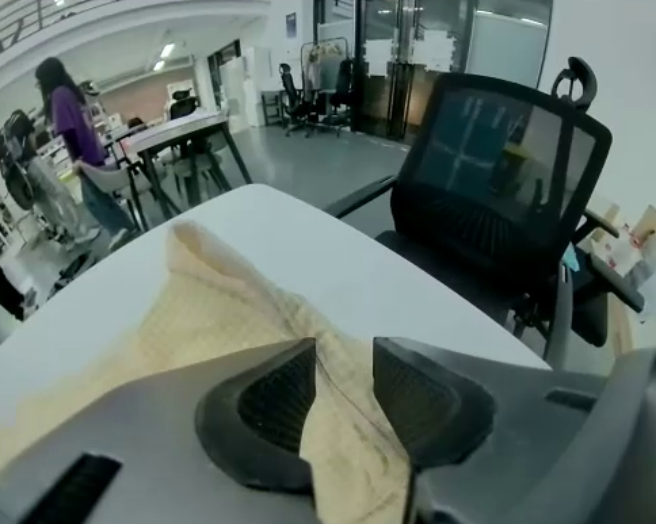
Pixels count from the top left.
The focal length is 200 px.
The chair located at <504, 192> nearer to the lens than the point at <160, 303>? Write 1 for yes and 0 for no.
0
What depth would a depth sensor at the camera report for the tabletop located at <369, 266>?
About 22.7 cm.
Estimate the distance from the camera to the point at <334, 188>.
About 185.6 cm.
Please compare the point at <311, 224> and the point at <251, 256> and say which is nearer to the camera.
The point at <251, 256>.
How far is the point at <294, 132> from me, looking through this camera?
About 328.7 cm.
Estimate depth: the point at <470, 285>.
About 51.7 cm.
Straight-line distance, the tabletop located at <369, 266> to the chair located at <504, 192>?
About 46.9 cm.
